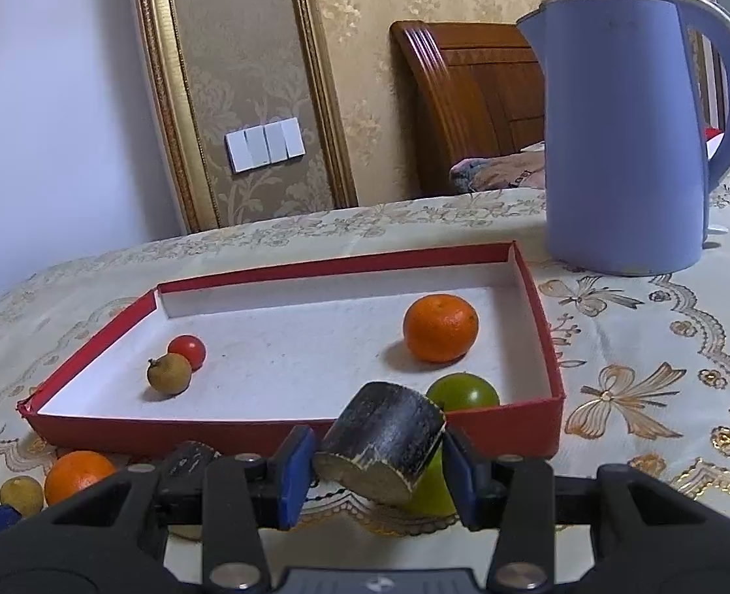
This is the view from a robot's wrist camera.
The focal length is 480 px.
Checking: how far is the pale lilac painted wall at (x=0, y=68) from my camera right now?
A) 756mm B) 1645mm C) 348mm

A)

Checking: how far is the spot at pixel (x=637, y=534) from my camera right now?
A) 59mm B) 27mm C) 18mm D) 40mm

A)

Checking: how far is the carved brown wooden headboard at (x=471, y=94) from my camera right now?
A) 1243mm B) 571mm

A)

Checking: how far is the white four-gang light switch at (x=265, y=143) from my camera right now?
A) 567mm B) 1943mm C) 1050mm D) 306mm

C)

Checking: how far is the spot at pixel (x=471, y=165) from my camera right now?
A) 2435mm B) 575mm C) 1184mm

C)

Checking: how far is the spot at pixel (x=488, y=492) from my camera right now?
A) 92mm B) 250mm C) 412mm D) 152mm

A)

